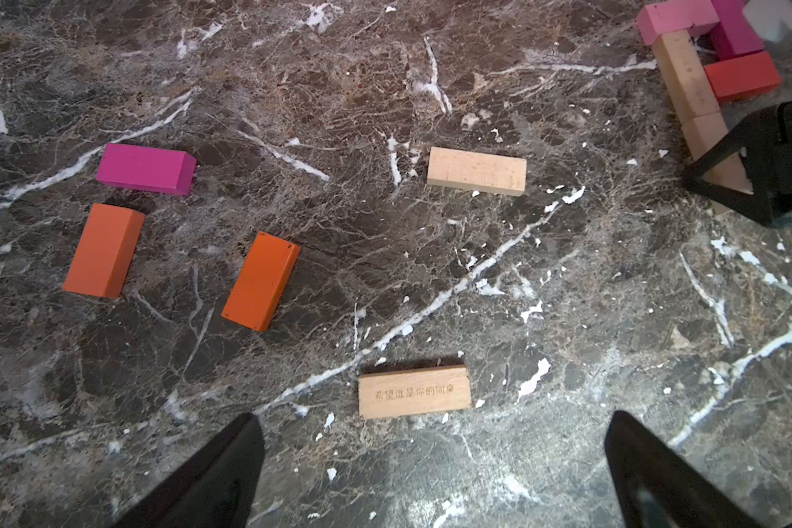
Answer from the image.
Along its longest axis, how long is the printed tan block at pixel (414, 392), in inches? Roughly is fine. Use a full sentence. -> At its longest, the printed tan block at pixel (414, 392) measures roughly 3 in.
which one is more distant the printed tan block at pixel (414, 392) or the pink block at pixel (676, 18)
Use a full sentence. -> As for the printed tan block at pixel (414, 392) and the pink block at pixel (676, 18), the farther away is the pink block.
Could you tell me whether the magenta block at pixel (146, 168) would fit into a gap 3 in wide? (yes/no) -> Yes
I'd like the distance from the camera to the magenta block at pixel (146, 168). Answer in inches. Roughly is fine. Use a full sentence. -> The distance from the camera to the magenta block at pixel (146, 168) is 10 in.
